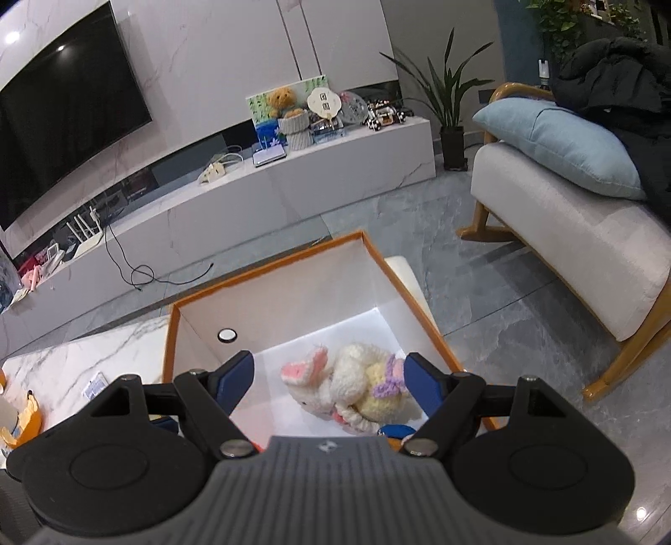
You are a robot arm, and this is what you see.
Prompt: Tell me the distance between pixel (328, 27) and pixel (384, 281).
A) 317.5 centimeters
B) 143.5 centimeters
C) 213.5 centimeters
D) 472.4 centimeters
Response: B

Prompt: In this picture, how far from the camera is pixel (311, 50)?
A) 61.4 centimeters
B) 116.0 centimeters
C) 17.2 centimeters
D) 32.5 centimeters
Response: B

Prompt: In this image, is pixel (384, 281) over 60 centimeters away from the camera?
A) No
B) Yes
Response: A

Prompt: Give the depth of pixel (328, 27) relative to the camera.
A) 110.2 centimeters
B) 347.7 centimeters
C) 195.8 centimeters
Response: A

